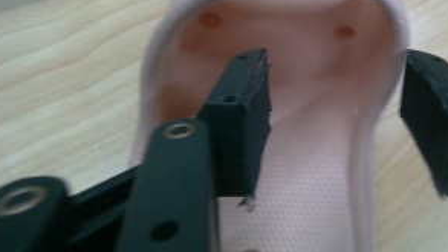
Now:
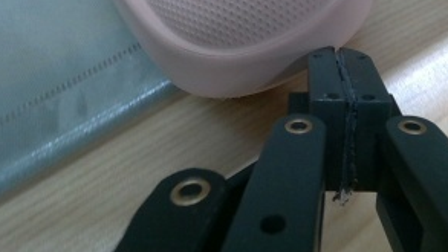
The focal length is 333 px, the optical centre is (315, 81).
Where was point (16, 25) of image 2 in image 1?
out of view
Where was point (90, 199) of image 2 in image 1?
out of view
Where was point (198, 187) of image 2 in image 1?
on the gripper
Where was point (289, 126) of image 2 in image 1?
on the gripper
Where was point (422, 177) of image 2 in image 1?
on the gripper
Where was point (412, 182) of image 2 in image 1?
on the gripper
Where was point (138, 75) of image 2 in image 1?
out of view
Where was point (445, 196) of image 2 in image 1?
on the gripper
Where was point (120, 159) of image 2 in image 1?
out of view
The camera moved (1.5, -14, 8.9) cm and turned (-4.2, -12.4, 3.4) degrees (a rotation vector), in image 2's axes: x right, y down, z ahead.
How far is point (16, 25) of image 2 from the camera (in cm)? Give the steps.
Same point in image 1: out of view, so can't triangulate
Estimated depth ≈ 15.2 cm
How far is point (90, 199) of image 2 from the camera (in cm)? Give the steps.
Same point in image 1: out of view, so can't triangulate
Estimated depth ≈ 12.1 cm
